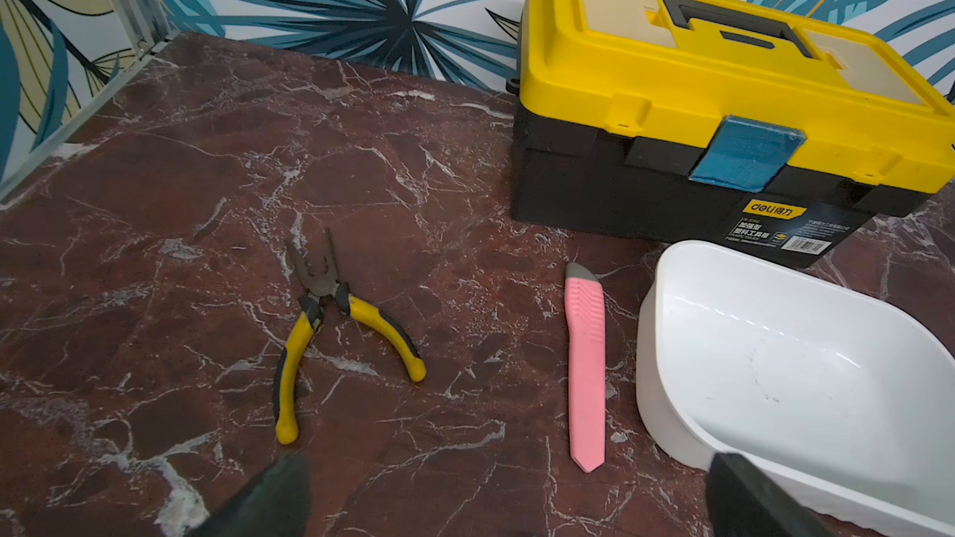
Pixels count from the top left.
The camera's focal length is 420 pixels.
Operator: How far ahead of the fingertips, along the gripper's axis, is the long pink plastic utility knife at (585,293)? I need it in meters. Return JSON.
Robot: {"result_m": 0.241}
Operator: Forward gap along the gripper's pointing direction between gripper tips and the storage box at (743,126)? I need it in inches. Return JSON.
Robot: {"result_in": 9.7}
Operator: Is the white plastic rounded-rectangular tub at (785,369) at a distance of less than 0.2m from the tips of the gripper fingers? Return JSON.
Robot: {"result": false}
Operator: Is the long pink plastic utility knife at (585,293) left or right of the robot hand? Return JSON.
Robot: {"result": "right"}
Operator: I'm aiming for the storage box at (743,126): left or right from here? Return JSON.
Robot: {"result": "right"}
